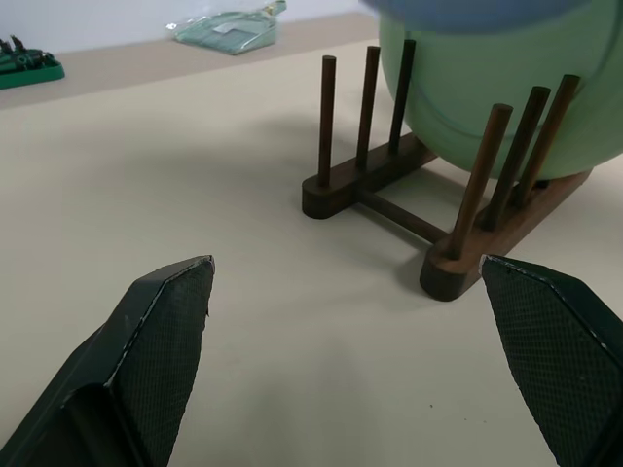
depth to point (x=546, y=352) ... 0.074 metres
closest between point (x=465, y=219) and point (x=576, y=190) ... point (x=465, y=219)
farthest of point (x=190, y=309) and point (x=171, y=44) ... point (x=171, y=44)
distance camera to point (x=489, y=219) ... 0.210 metres
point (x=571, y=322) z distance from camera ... 0.067 metres
